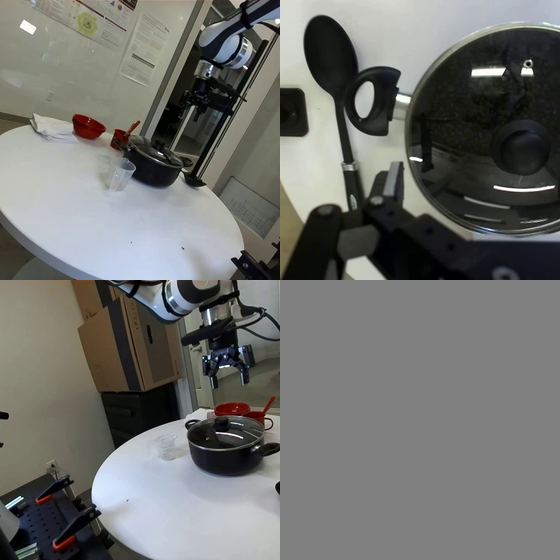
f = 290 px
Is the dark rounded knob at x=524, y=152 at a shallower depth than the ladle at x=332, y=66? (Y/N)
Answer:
Y
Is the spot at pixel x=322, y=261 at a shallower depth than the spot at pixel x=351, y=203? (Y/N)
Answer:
Y
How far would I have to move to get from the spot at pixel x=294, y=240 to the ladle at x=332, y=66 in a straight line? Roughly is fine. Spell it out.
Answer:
one hundred twenty-seven centimetres
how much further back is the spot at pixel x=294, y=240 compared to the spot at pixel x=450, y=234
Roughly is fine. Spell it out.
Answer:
one hundred thirty-two centimetres
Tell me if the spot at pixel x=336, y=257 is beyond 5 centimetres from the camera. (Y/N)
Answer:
Y
